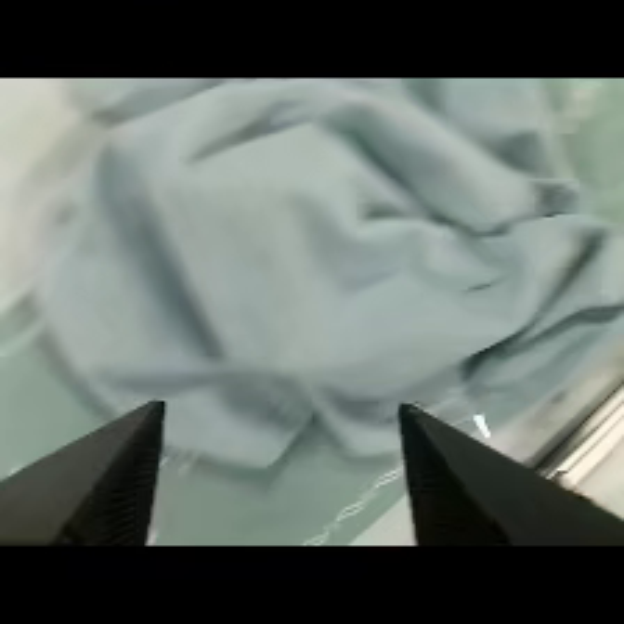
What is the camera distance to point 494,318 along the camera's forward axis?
473mm

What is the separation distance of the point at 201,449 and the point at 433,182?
23.4 centimetres

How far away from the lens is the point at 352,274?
0.441 meters

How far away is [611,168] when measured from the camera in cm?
48.6

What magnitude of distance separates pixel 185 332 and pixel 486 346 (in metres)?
0.212

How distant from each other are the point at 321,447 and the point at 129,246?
18.1cm

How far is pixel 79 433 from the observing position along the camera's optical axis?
1.331 ft

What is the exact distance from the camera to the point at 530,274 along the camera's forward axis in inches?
18.78

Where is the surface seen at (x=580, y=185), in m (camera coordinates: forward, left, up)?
(0.481, -0.209, 0.099)

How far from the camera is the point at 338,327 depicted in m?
0.442

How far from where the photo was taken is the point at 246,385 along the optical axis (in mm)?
430

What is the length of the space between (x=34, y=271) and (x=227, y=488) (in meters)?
0.181

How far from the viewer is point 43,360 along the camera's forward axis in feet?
1.299

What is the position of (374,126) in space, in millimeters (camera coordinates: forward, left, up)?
(436, -55, 128)

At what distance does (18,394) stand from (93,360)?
0.047 meters

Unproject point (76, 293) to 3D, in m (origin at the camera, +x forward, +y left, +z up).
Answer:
(0.397, 0.127, 0.017)

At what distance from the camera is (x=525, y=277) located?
47.6 cm

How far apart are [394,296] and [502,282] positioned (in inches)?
3.29
